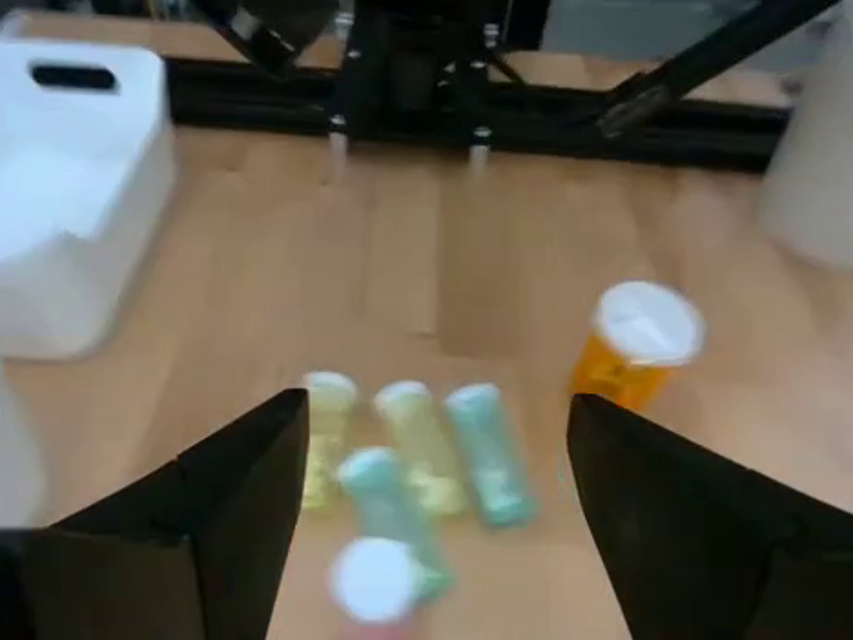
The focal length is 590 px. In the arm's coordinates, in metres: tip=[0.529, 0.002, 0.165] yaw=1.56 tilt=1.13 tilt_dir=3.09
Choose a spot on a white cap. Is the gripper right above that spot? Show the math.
White cap: at (381, 573)
Where the gripper would land: (397, 615)
Offset right in the image ≈ -0.005 m
Offset up in the image ≈ 0.013 m
Image right, in the arm's axes = (cos(yaw), sin(yaw)) = (cos(1.56), sin(1.56)) = (0.011, 1.000)
Image up, in the arm's axes = (-sin(yaw), cos(yaw)) = (-1.000, 0.011)
Move = offset right · image right + offset up · image up = -0.005 · (0.011, 1.000) + 0.013 · (-1.000, 0.011) = (-0.013, -0.005) m
New position = tip + move = (0.529, 0.002) + (-0.013, -0.005) = (0.516, -0.003) m
Length of the move = √((-0.013)² + (-0.005)²) = 0.014 m
Lined up (within 0.02 m)? 0.014 < 0.02, so yes
